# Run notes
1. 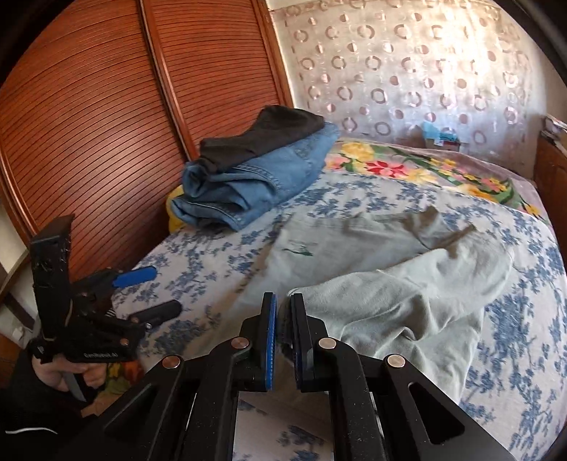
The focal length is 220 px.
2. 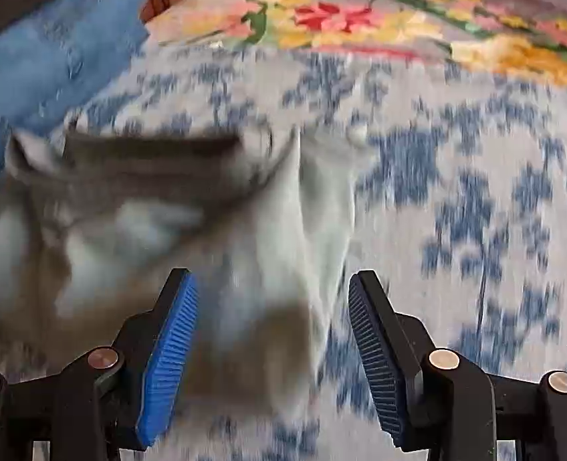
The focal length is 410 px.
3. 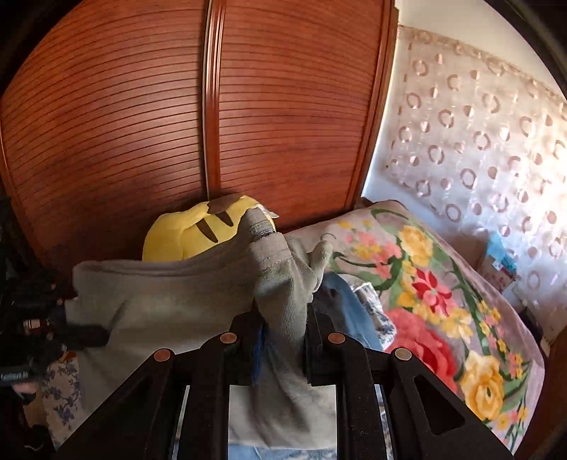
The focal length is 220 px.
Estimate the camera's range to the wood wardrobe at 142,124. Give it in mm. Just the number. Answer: 430
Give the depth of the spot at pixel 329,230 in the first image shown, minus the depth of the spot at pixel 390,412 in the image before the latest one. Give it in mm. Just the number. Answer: 219
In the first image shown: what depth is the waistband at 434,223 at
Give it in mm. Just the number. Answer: 256
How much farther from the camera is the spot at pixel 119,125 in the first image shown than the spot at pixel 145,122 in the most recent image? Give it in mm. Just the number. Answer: 135
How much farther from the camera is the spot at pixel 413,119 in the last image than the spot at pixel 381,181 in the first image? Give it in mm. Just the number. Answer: 923
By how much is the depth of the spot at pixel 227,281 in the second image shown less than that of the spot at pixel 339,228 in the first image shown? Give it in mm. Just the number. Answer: 151
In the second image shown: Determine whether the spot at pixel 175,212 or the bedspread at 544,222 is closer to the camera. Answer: spot at pixel 175,212
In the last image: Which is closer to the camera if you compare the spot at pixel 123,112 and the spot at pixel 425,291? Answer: spot at pixel 123,112
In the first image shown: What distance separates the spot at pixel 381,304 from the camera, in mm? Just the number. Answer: 158
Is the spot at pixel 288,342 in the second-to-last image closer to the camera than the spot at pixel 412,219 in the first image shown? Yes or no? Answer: yes
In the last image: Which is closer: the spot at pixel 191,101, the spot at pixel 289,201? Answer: spot at pixel 191,101
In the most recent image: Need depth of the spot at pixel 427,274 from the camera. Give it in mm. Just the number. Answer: 732
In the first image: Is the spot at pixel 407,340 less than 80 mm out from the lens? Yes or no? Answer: no
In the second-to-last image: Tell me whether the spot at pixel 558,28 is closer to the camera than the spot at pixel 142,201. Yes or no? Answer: no
